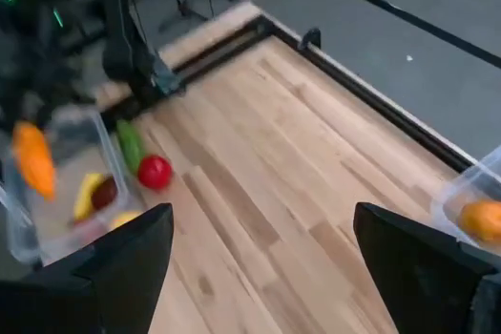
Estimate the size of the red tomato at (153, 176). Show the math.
Physical size ≈ 6.6 cm
Opposite edges: (150, 188), (159, 156)
Size in pixels = √((159 - 150)² + (188 - 156)²) = 33 px
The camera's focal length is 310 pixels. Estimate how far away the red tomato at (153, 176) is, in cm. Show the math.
Depth = focal length · physical size / size in pixels = 310 · 6.6 / 33 = 62.0 cm
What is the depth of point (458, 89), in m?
1.686
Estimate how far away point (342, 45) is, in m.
2.023
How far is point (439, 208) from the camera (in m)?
0.374
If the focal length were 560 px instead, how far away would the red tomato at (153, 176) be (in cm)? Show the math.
Depth = focal length · physical size / size in pixels = 560 · 6.6 / 33 = 112.0 cm
